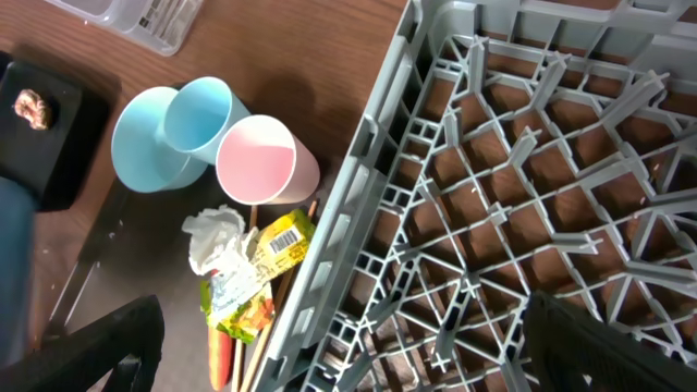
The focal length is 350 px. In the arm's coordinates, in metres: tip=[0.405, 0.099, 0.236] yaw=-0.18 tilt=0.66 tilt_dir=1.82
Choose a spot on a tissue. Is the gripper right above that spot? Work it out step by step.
Tissue: pixel (214, 235)
Spot straight below the gripper: (426, 274)
Offset right in the picture ≈ -0.207 m
Offset up in the picture ≈ 0.035 m
Picture right, in the arm's axes = (cos(yaw), sin(yaw)) = (cos(-0.18), sin(-0.18)) = (0.984, -0.179)
Picture up, in the arm's axes = (-sin(yaw), cos(yaw)) = (0.179, 0.984)
Move = offset right * picture right + offset up * picture up = -0.207 * (0.984, -0.179) + 0.035 * (0.179, 0.984) = (-0.197, 0.071) m
Target = tip + move = (0.405, 0.099) + (-0.197, 0.071) = (0.208, 0.170) m
Distance to move = sqrt((-0.197)^2 + 0.071^2) = 0.209 m
Lined up (within 0.02 m)? 0.209 >= 0.02, so no
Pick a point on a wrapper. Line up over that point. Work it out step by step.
Wrapper: pixel (256, 271)
Spot straight below the gripper: (426, 274)
Offset right in the picture ≈ -0.147 m
Offset up in the picture ≈ 0.002 m
Picture right, in the arm's axes = (cos(yaw), sin(yaw)) = (cos(-0.18), sin(-0.18)) = (0.984, -0.179)
Picture up, in the arm's axes = (-sin(yaw), cos(yaw)) = (0.179, 0.984)
Move = offset right * picture right + offset up * picture up = -0.147 * (0.984, -0.179) + 0.002 * (0.179, 0.984) = (-0.144, 0.028) m
Target = tip + move = (0.405, 0.099) + (-0.144, 0.028) = (0.261, 0.127) m
Distance to move = sqrt((-0.144)^2 + 0.028^2) = 0.147 m
Lined up to begin with (within 0.02 m)? 0.147 >= 0.02, so no
